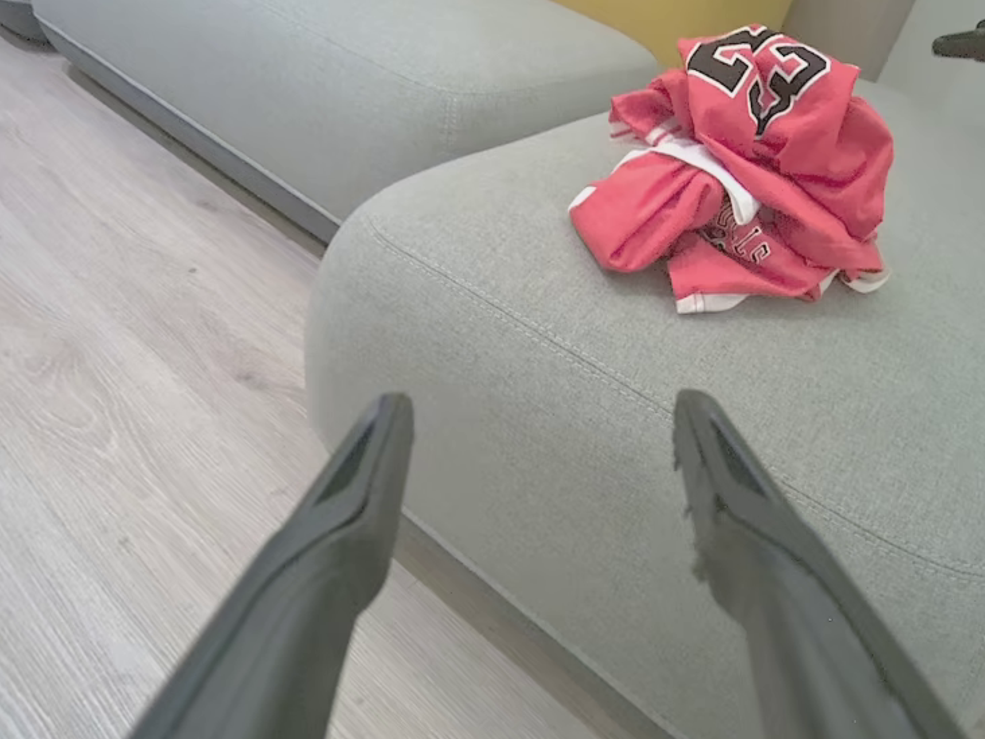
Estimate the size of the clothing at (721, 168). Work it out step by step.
Actual size ≈ 19.7 cm
Edges: (596, 181), (893, 151)
Size in pixels = √((893 - 596)² + (181 - 151)²) = 299 px
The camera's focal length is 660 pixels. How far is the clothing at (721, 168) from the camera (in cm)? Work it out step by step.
Depth = focal length · actual size / size in pixels = 660 · 19.7 / 299 = 43.5 cm
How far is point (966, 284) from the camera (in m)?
0.541
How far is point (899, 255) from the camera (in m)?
0.545
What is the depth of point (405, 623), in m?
0.595
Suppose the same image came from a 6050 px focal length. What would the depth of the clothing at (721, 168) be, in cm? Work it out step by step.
Depth = focal length · actual size / size in pixels = 6050 · 19.7 / 299 = 398.6 cm
